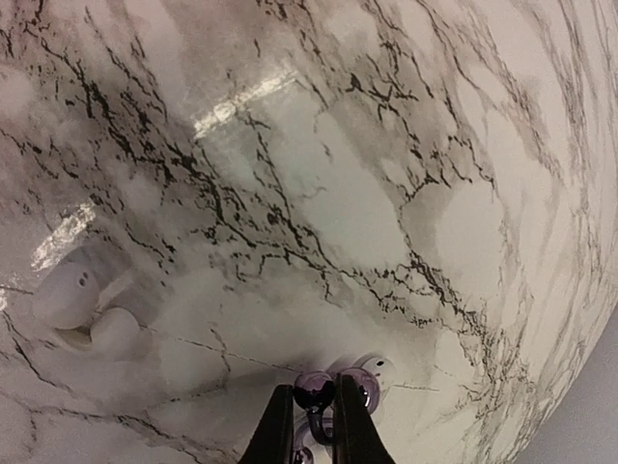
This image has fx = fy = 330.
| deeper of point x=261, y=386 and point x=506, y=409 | point x=506, y=409 |
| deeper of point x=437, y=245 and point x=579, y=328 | point x=579, y=328 |
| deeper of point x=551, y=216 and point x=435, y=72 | point x=551, y=216 |
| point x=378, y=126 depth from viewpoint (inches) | 3.7 |
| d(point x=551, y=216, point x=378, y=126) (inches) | 5.5 |
